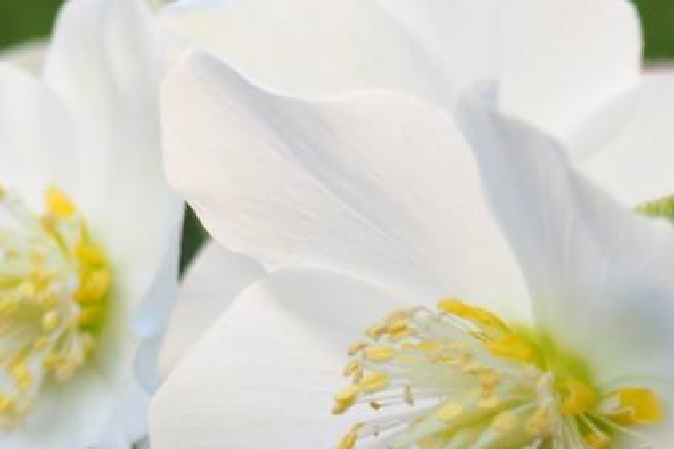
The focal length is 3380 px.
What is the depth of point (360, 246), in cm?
30.2
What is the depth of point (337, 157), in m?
0.30
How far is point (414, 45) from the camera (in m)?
0.32
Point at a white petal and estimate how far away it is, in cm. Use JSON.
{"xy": [337, 186], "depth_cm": 29.8}
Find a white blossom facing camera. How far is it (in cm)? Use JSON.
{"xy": [495, 432], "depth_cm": 30.3}
